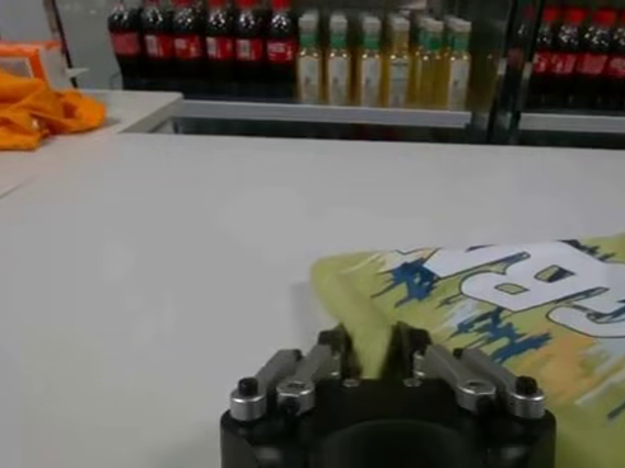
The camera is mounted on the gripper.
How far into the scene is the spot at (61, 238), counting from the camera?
About 33.5 cm
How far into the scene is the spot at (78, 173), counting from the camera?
About 45.0 cm
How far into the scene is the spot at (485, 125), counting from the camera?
About 94.8 cm
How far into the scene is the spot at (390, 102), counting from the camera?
About 102.2 cm
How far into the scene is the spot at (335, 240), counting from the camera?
About 33.3 cm
